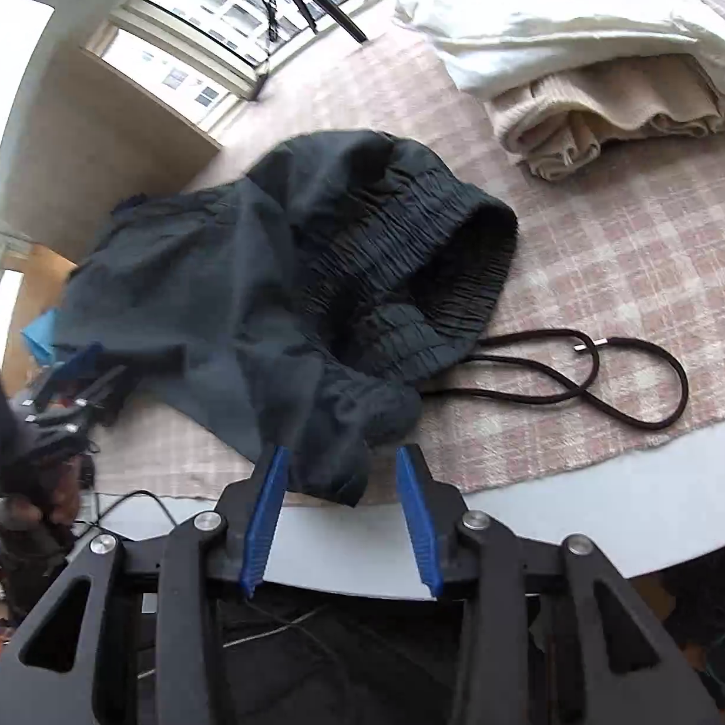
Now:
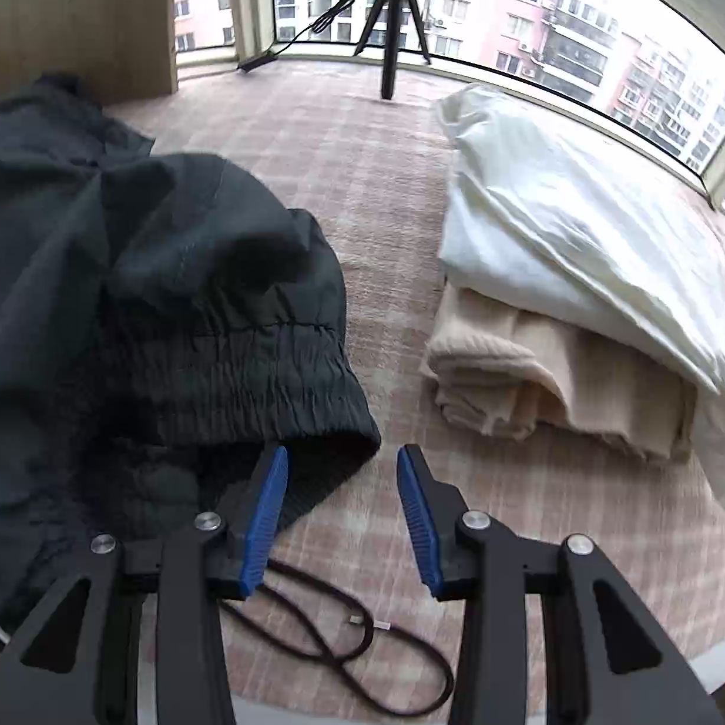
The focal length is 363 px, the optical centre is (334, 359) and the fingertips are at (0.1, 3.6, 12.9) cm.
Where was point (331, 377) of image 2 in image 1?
[454, 188]
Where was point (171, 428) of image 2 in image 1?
[382, 278]
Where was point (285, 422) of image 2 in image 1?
[444, 225]
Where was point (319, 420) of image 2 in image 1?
[462, 210]
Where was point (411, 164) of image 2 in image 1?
[417, 66]
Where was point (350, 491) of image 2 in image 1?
[520, 260]
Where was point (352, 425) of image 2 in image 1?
[483, 201]
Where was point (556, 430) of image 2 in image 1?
[625, 144]
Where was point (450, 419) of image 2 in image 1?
[548, 176]
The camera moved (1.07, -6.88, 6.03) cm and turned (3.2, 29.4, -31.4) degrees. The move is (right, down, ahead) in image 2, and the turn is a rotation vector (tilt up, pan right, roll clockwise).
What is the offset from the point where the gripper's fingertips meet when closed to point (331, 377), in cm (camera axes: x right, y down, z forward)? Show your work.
Match in image 1: (454, 188)
Lens distortion: too large to triangulate
Estimated depth ~ 15.3 cm
Right of the camera = (x - centre x) * depth / focal length = (331 - 334) * 15.3 / 363 = -0.1 cm
Down from the camera = (y - centre y) * depth / focal length = (377 - 359) * 15.3 / 363 = 0.8 cm
From the fingertips = (right, down, depth) - fingertips = (-0.1, 0.8, 15.3) - (0.1, 3.6, 12.9) = (-0.2, -2.8, 2.4) cm
Between the fingers? no
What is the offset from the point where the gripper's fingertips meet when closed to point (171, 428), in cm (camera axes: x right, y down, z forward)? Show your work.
Match in image 1: (382, 278)
Lens distortion: significant, but it mostly cancels in the depth
Without the rotation = (382, 278) rotated by (-3.2, -29.4, 31.4) degrees = (231, 282)
Shift in y = 282 - 428 = -146 px
Pixels from centre = 282 - 359 = -77 px
Depth = (focal length * move down - pixels from centre * move ahead) / shift = (363 * (-6.88) - (-77) * 6.03) / (-146) = (-2497.44 - (-464.31)) / (-146) = -2033.13 / (-146) = 13.9 cm
Right of the camera ~ -6.8 cm
Down from the camera ~ 2.9 cm
From the fingertips = (right, down, depth) - fingertips = (-6.8, 2.9, 13.9) - (0.1, 3.6, 12.9) = (-6.9, -0.7, 1.0) cm
Between the fingers? no
